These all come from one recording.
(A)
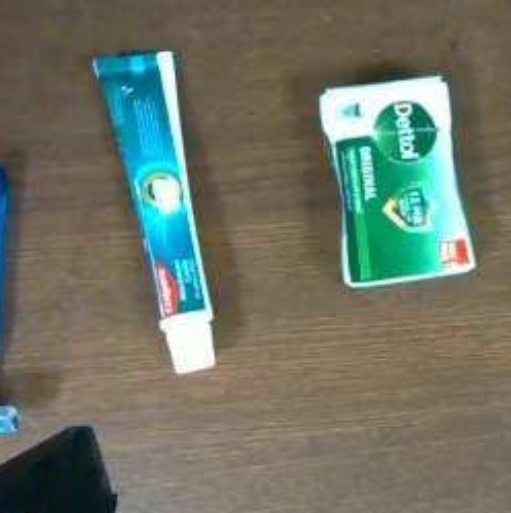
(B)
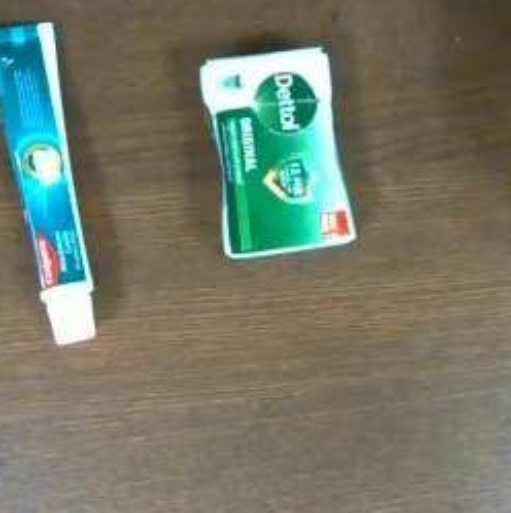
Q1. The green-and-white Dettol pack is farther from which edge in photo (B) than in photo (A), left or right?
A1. right

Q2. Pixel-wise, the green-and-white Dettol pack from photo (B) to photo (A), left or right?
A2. right

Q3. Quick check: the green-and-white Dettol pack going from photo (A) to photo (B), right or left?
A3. left

